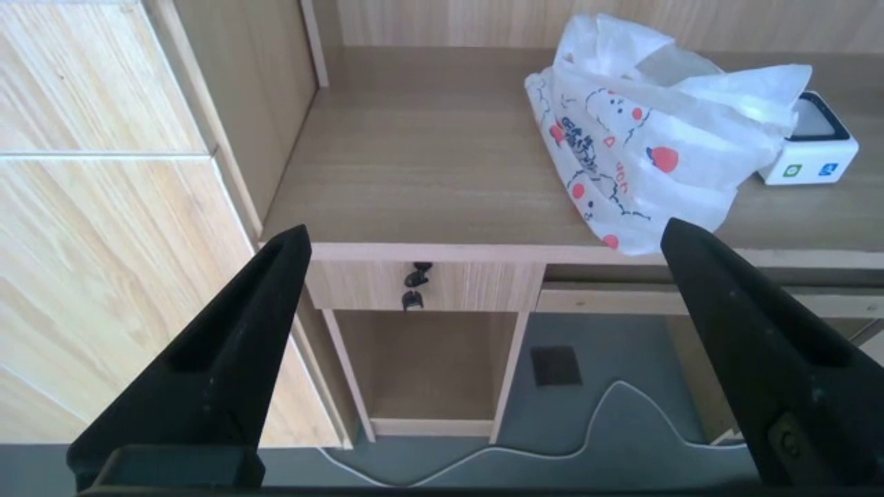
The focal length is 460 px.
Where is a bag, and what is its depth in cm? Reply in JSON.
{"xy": [636, 152], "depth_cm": 41.1}
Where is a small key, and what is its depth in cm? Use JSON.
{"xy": [413, 283], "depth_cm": 50.3}
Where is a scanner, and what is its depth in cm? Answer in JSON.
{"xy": [815, 138], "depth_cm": 51.0}
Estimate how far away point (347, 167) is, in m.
0.544
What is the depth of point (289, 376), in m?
0.687
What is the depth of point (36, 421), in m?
0.831
